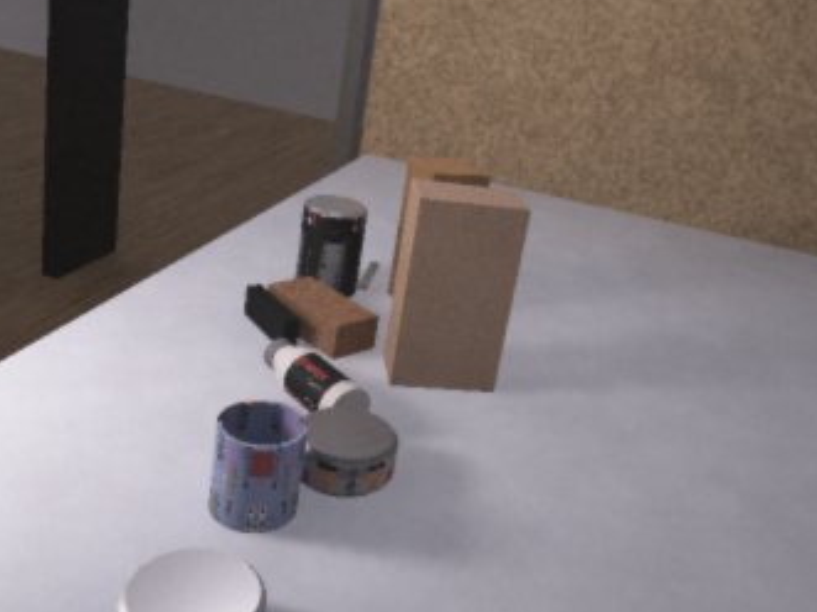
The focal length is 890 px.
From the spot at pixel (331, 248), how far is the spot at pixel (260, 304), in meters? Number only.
0.12
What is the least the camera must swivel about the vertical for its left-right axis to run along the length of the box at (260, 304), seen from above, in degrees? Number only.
56
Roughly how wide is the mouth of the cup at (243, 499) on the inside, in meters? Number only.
0.06
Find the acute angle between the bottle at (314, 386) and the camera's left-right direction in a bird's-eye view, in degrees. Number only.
51
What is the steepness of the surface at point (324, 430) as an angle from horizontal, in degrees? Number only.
0
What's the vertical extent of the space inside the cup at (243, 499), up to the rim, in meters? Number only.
0.06
